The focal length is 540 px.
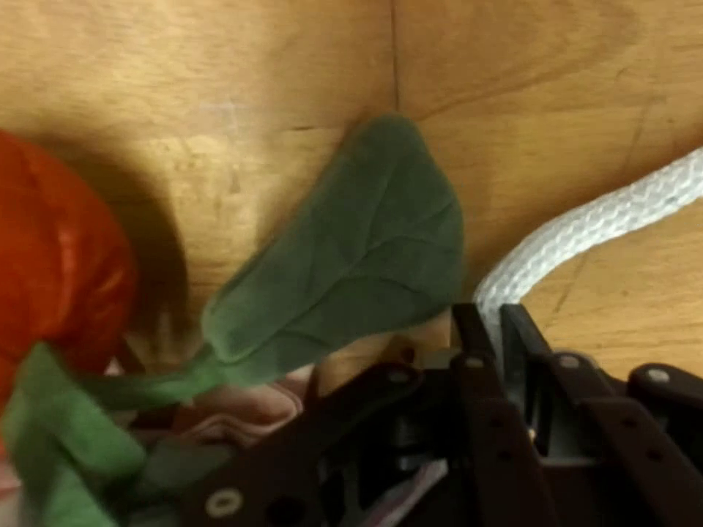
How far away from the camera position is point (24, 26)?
150 mm

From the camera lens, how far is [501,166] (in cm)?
16.7

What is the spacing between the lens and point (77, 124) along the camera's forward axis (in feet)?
0.523

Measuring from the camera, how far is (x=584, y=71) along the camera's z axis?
15.7 cm

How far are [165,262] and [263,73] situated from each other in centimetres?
6.6

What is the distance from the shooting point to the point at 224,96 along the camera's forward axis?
0.158 metres

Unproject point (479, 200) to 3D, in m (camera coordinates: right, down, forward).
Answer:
(0.041, -0.020, 0.170)

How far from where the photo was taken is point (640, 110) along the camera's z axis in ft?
0.530

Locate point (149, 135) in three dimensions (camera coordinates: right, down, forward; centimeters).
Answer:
(-5.8, -3.7, 16.1)

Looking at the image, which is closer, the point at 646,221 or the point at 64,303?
the point at 64,303

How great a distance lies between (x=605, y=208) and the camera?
0.164 m

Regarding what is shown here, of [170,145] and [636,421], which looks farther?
[170,145]

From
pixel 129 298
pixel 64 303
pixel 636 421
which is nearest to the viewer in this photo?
pixel 636 421

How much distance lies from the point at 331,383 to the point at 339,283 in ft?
0.183

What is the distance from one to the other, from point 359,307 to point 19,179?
0.283 feet

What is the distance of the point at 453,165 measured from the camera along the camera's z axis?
16.6cm

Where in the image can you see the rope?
[655,190]

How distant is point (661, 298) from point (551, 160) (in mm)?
67
